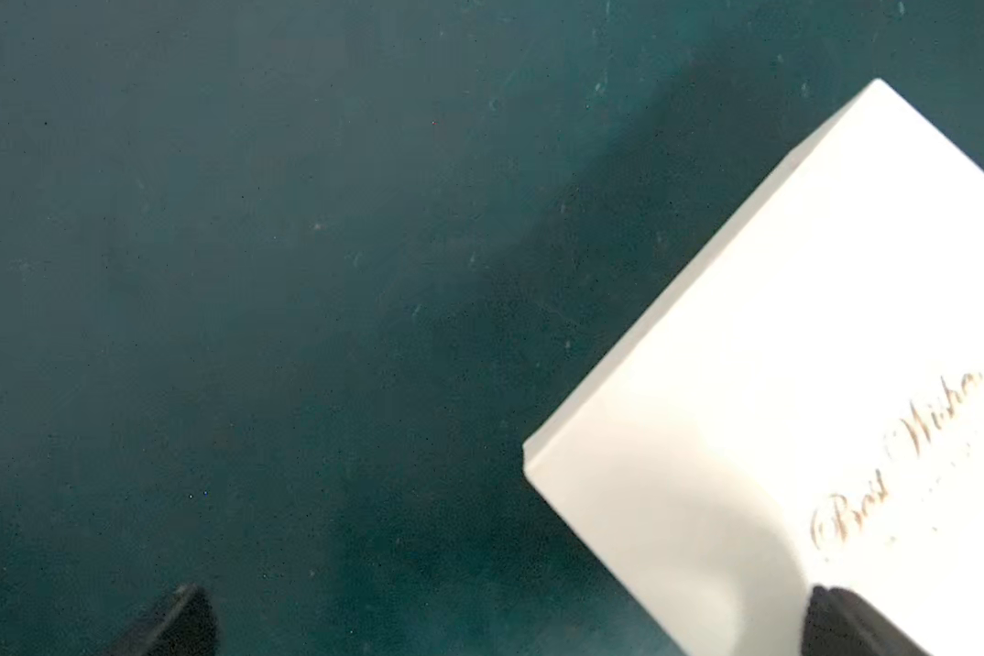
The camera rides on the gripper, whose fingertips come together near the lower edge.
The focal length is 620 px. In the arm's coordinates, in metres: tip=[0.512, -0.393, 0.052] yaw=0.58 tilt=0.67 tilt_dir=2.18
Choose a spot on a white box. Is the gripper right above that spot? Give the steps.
White box: pixel (890, 384)
Spot straight below the gripper: (521, 574)
Gap right in the image: about 0.059 m
Gap up in the image: about 0.034 m
Image right, in the arm's axes = (cos(yaw), sin(yaw)) = (cos(0.58), sin(0.58)) = (0.836, 0.548)
Image up, in the arm's axes = (-sin(yaw), cos(yaw)) = (-0.548, 0.836)
Move = gap right * image right + gap up * image up = 0.059 * (0.836, 0.548) + 0.034 * (-0.548, 0.836) = (0.031, 0.061) m
New position = tip + move = (0.512, -0.393) + (0.031, 0.061) = (0.543, -0.332) m
Length of the move = sqrt(0.031^2 + 0.061^2) = 0.068 m
Lined up (within 0.02 m)? 0.068 >= 0.02, so no
